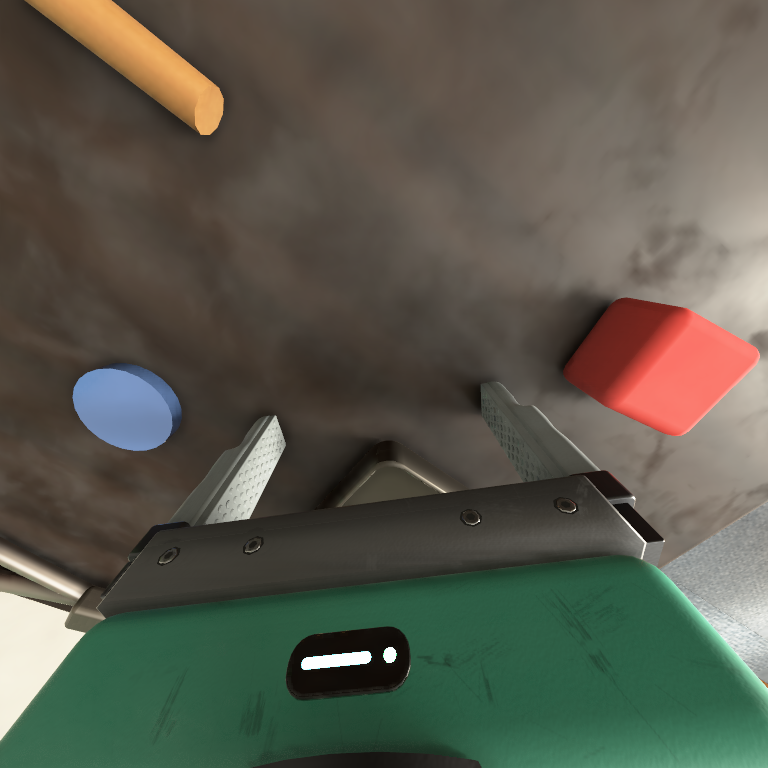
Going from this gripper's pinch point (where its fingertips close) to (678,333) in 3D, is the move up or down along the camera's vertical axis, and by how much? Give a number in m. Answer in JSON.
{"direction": "up", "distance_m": 0.036}

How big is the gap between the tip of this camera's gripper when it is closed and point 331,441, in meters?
0.03

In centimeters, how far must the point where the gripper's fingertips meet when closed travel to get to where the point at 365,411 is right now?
0.8

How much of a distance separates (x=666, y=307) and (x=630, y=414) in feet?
0.14

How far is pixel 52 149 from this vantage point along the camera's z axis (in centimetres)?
11.6

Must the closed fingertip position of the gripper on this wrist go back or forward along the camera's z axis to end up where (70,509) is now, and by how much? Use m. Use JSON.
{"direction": "forward", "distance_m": 0.026}

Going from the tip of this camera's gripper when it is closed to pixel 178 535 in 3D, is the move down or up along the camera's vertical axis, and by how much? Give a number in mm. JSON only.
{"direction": "down", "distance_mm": 22}

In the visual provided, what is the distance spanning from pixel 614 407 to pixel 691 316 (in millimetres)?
41

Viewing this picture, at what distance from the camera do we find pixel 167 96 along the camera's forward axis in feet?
0.33

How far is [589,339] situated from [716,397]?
0.163 feet

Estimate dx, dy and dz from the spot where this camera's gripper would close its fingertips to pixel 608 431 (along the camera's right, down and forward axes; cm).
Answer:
(13.1, 1.0, 0.6)

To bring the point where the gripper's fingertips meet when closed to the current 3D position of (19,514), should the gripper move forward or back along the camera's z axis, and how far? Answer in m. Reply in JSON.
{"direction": "forward", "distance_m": 0.027}

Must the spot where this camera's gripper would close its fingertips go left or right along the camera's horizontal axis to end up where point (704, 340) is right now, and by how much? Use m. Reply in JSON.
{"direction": "right", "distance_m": 0.121}

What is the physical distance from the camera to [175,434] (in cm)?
16.8

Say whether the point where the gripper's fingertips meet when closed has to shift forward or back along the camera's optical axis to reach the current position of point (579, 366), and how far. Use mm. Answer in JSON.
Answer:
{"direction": "back", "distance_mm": 23}

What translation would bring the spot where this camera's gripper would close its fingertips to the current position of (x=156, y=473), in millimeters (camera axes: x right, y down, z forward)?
(-134, 37, 15)

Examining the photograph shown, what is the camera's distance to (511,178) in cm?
12.1

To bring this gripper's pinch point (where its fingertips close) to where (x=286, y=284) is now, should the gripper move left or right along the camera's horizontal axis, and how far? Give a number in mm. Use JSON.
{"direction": "left", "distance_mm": 42}

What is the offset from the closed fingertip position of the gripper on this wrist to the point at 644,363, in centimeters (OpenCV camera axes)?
(10.3, -2.5, -4.9)

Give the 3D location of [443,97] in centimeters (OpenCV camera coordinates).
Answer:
(2.2, -10.6, 11.1)
